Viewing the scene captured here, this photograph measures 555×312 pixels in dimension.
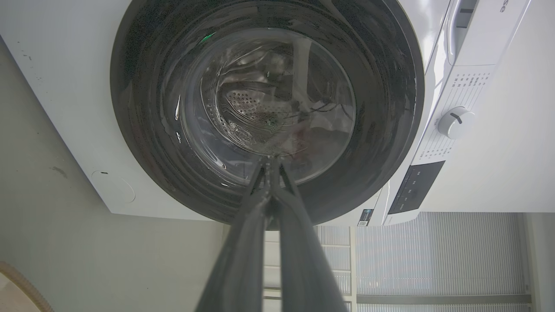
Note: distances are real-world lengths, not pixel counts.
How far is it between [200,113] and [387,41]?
0.337 m

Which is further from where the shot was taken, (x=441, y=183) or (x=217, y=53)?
(x=441, y=183)

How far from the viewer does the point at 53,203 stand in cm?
45.4

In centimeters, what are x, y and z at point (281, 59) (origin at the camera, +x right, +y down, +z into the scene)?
(0.8, -15.6, 36.1)

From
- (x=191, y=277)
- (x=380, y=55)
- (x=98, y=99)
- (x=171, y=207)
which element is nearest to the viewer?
(x=380, y=55)

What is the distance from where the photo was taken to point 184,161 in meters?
0.423

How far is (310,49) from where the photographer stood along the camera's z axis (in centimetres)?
32.5

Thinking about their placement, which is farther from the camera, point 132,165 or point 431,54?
point 132,165

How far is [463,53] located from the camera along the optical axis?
1.082 ft

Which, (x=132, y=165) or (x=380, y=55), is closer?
(x=380, y=55)

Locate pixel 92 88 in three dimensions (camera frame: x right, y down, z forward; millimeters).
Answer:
(-346, -117, 384)

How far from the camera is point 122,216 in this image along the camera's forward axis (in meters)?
0.655

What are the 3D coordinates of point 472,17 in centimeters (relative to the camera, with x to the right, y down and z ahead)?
(29.4, -20.1, 30.0)

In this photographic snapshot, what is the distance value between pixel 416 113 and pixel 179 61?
0.385m

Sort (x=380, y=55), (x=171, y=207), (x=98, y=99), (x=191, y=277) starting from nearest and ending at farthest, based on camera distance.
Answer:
(x=380, y=55), (x=98, y=99), (x=171, y=207), (x=191, y=277)

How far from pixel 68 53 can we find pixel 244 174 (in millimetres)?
391

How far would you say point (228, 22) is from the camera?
300 mm

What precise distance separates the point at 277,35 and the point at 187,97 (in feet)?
0.628

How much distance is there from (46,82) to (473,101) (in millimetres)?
814

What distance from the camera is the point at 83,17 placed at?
320mm

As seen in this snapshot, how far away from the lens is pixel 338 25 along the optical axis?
0.941 feet

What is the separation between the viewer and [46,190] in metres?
0.439

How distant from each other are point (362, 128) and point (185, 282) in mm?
1146
